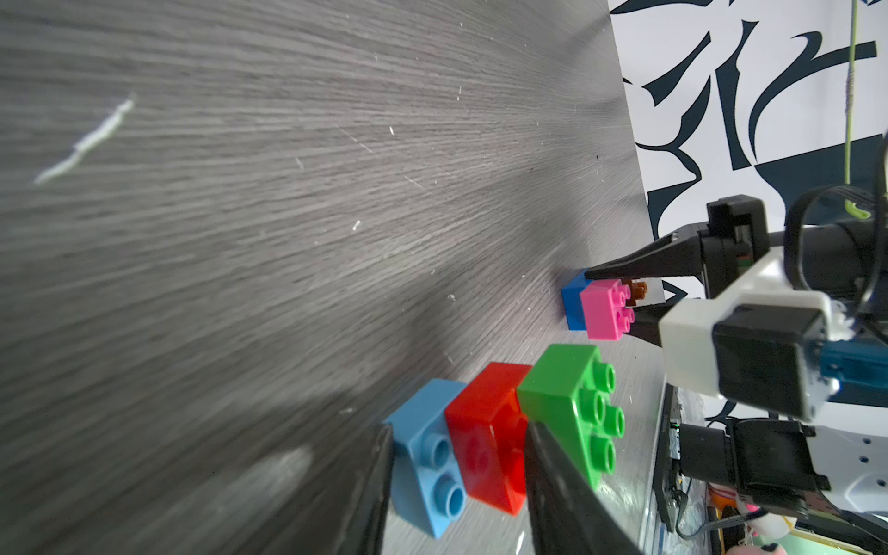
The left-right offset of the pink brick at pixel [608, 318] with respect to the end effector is 99 mm to the right.
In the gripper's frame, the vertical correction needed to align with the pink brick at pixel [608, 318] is 24 mm down.
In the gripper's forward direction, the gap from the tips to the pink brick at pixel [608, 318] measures 96 mm.
